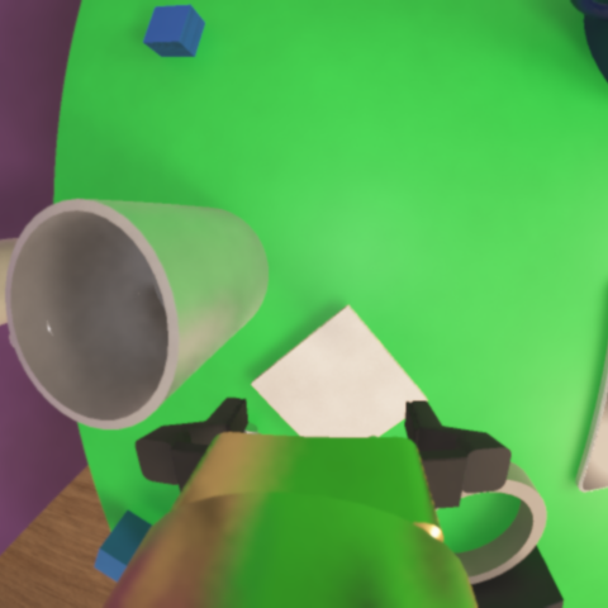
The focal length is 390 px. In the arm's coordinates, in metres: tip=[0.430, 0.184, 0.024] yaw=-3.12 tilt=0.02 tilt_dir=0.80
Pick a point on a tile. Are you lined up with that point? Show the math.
Tile: at (338, 381)
Going straight down, the gripper lands at: (330, 383)
Error right in the image ≈ 0.004 m
Error up in the image ≈ 0.001 m
Image right, in the arm's axes = (cos(yaw), sin(yaw)) = (cos(-3.12), sin(-3.12)) = (-1.000, -0.022)
Image up, in the arm's axes = (-sin(yaw), cos(yaw)) = (0.022, -1.000)
Move = error right × image right + error up × image up = 0.004 × (-1.000, -0.022) + 0.001 × (0.022, -1.000) = (-0.004, -0.001) m
Goal = tip + move = (0.430, 0.184) + (-0.004, -0.001) = (0.426, 0.183) m
Length of the move = √((-0.004)² + (-0.001)²) = 0.004 m
Lined up (within 0.02 m)? 0.004 < 0.02, so yes
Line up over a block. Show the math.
Block: at (174, 31)
Going straight down, the gripper lands at: (330, 383)
Error right in the image ≈ -0.076 m
Error up in the image ≈ 0.179 m
Image right, in the arm's axes = (cos(yaw), sin(yaw)) = (cos(-3.12), sin(-3.12)) = (-1.000, -0.022)
Image up, in the arm's axes = (-sin(yaw), cos(yaw)) = (0.022, -1.000)
Move = error right × image right + error up × image up = -0.076 × (-1.000, -0.022) + 0.179 × (0.022, -1.000) = (0.080, -0.177) m
Goal = tip + move = (0.430, 0.184) + (0.080, -0.177) = (0.510, 0.007) m
Length of the move = √(0.080² + (-0.177)²) = 0.194 m
Already lined up (within 0.02 m)? 0.194 ≥ 0.02, so no
